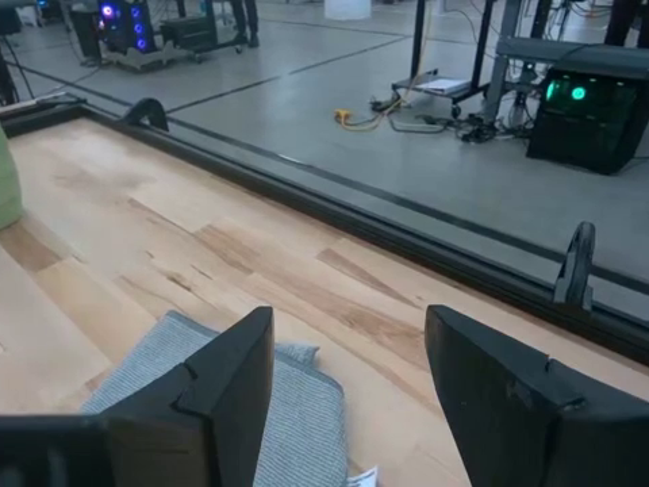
the surface at (529, 334) further than 400 mm from cam
Options: No | Yes
No
the surface at (313, 233) further than 200 mm from cam
Options: No | Yes
Yes
the surface at (431, 221) further than 5000 mm from cam
Options: Yes | No
No
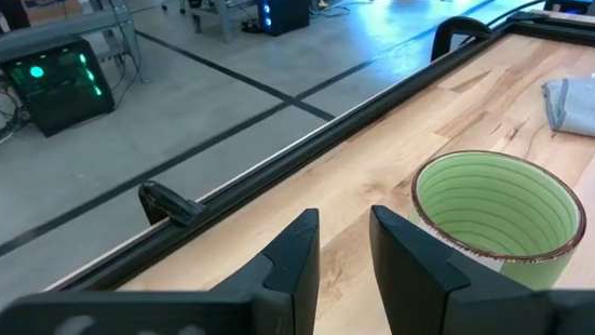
the surface at (396, 109) further than 320 mm from cam
Options: Yes | No
Yes
the surface at (252, 176) further than 200 mm from cam
Options: No | Yes
Yes
the surface at (81, 307) further than 17 mm from cam
Options: Yes | No
Yes
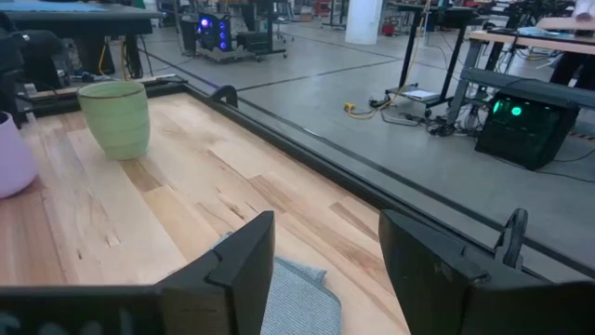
the surface at (313, 47) further than 12000 mm from cam
Options: Yes | No
No
the surface at (377, 60) further than 2300 mm from cam
Options: No | Yes
Yes
the surface at (376, 167) further than 1000 mm from cam
Options: No | Yes
Yes
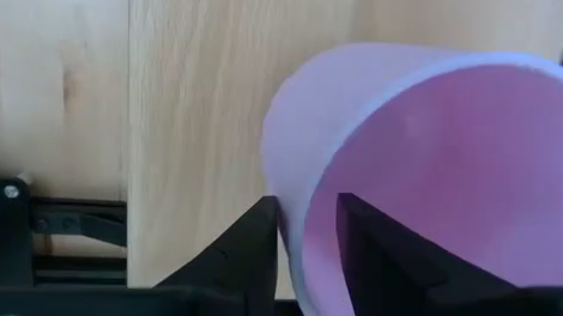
the surface at (198, 224) further than 300 mm from cam
Options: No | Yes
No
the surface at (12, 64) further than 130 mm from cam
Options: Yes | No
Yes
the surface at (261, 296) further than 150 mm from cam
Options: No | Yes
No
